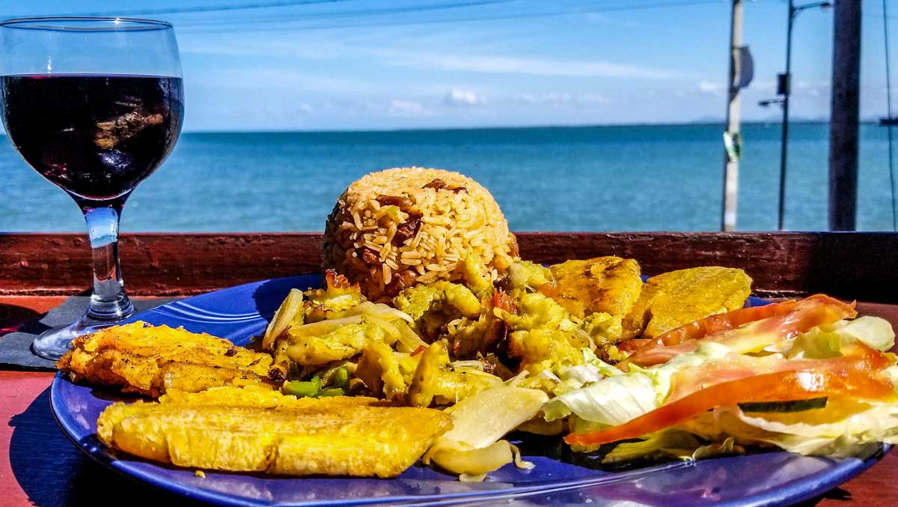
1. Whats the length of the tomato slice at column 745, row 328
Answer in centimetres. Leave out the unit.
8.2
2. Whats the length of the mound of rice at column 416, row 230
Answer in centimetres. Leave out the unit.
9.0
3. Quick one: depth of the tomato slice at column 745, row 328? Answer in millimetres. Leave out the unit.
340
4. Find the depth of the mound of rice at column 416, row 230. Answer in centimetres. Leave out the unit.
48.1
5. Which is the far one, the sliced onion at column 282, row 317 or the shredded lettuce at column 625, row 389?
sliced onion
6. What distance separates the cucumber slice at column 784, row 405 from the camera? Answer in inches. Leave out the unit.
10.7
